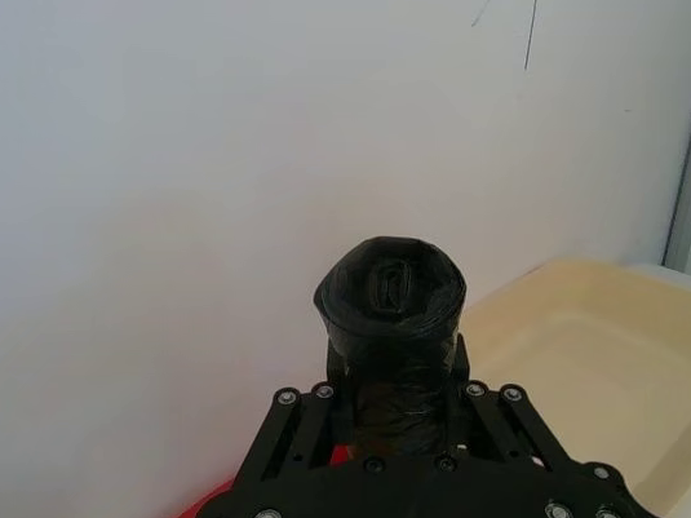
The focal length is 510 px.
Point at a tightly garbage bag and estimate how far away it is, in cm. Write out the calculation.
Location: (390, 301)
Edges: (332, 345), (455, 345)
Size in pixels = 455 − 332 = 123 px
True size ≈ 3.6 cm
Distance = focal length × true size ÷ size in pixels = 510 × 3.6 ÷ 123 = 14.9 cm
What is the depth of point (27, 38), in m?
0.23
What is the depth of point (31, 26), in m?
0.23
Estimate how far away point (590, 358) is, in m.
0.60
